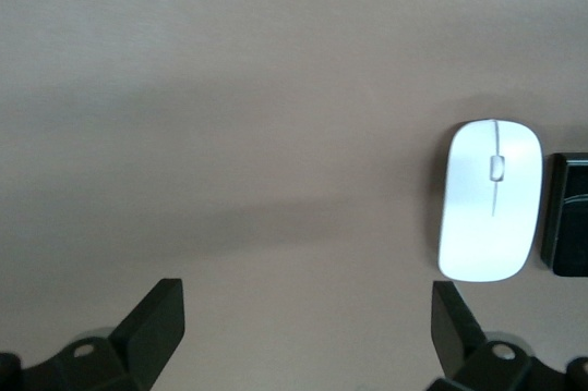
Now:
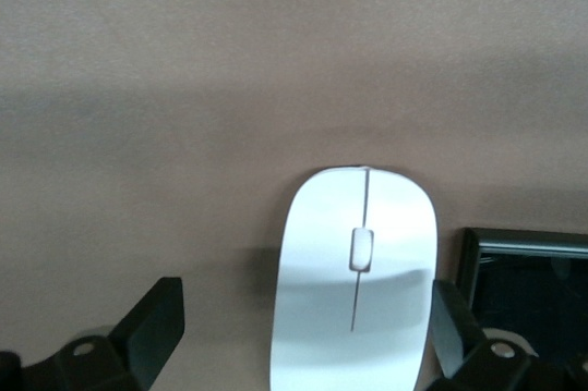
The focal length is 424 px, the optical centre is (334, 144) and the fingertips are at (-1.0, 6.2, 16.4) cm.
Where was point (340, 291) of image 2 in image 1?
[485, 193]
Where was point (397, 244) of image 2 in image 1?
[519, 163]
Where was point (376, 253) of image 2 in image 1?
[506, 169]
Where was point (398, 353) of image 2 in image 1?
[519, 231]
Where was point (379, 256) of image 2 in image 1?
[508, 171]
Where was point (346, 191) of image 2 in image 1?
[484, 134]
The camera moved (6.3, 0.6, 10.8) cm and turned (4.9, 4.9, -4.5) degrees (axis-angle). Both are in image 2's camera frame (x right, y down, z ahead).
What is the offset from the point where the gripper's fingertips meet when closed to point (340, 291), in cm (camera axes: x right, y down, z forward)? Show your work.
Same point in image 1: (485, 193)
Lens distortion: small
Corrected for the turn = (485, 193) rotated by (-4.9, -4.9, 4.5) degrees = (442, 239)
Parallax in x = 442 - 340 = 102 px
Pixels from centre = 442 - 334 = 108 px
Depth = (focal length · move right - pixels from centre · move ahead) / parallax = (424 · 6.3 - 108 · 10.8) / 102 = (2671.2 - 1166.4) / 102 = 1504.8 / 102 = 14.8 cm
Right of the camera = (x - centre x) · depth / focal length = (340 - 334) · 14.8 / 424 = 0.2 cm
Down from the camera = (y - centre y) · depth / focal length = (291 - 144) · 14.8 / 424 = 5.1 cm
From the fingertips = (right, down, depth) - fingertips = (0.2, 5.1, 14.8) - (-1.0, 6.2, 16.4) = (1.2, -1.1, -1.6) cm
Is that point where the fingertips would close? maybe
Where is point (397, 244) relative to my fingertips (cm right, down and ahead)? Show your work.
Same point in image 1: (519, 163)
Lens distortion: small
Corrected for the turn = (519, 163) rotated by (-4.9, -4.9, 4.5) degrees = (475, 211)
Parallax in x = 475 - 397 = 78 px
Pixels from centre = 475 - 334 = 141 px
Depth = (focal length · move right - pixels from centre · move ahead) / parallax = (424 · 6.3 - 141 · 10.8) / 78 = (2671.2 - 1522.8) / 78 = 1148.4 / 78 = 14.7 cm
Right of the camera = (x - centre x) · depth / focal length = (397 - 334) · 14.7 / 424 = 2.2 cm
Down from the camera = (y - centre y) · depth / focal length = (244 - 144) · 14.7 / 424 = 3.5 cm
From the fingertips = (right, down, depth) - fingertips = (2.2, 3.5, 14.7) - (-1.0, 6.2, 16.4) = (3.2, -2.7, -1.7) cm
Is that point where the fingertips would close? no
